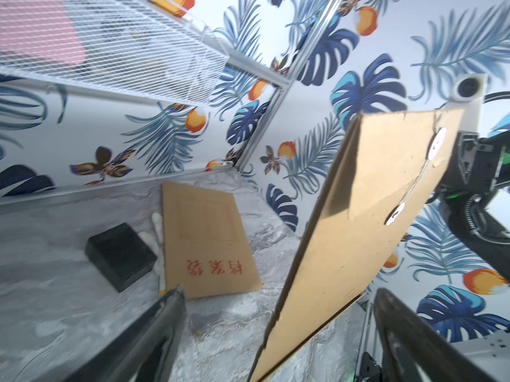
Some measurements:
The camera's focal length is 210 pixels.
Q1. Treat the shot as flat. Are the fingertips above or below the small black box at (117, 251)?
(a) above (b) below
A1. b

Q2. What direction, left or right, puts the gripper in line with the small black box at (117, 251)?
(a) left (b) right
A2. a

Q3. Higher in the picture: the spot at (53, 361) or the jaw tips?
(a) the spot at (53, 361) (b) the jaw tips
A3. b

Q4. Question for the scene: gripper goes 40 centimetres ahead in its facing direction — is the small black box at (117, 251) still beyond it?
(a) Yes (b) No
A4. b

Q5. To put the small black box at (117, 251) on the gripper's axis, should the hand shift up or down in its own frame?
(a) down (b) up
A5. a

